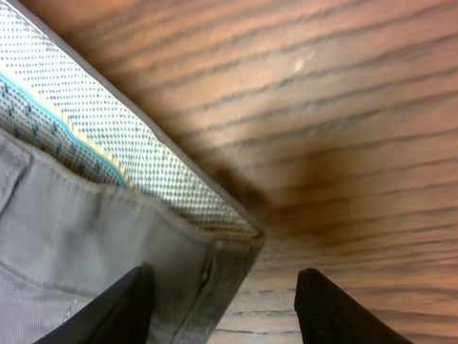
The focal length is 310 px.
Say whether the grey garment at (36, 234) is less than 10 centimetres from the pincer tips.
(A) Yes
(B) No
(A) Yes
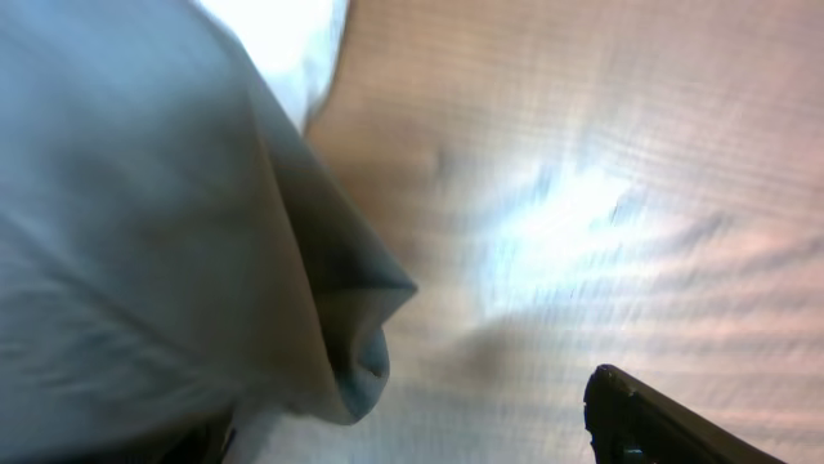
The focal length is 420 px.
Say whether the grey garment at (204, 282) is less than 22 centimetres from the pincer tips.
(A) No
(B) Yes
(B) Yes
